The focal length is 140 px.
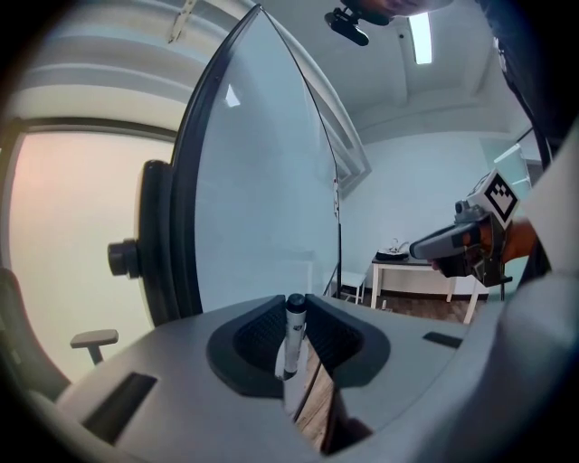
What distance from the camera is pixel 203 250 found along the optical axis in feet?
0.31

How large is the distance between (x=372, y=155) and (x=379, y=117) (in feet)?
2.57

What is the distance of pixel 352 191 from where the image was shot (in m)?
2.10

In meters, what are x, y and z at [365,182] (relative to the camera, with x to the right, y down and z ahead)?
(1.164, -0.767, 1.969)

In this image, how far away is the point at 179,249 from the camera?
0.245ft

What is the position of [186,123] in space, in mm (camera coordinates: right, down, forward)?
(-80, -81, 72)

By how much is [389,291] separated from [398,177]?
1750mm

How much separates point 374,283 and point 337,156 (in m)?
1.57

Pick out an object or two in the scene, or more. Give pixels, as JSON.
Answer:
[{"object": "marker", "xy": [294, 338]}]

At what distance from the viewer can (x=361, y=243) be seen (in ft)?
6.61

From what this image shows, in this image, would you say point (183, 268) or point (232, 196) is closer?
point (183, 268)

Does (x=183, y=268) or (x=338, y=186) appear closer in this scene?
(x=183, y=268)

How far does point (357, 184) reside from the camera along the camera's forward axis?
6.689ft

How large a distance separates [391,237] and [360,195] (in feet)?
2.62

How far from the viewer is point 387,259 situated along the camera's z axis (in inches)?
52.19

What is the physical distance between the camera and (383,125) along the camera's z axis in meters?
1.70

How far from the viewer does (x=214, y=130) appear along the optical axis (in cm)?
9.6

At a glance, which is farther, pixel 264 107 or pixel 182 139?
pixel 264 107
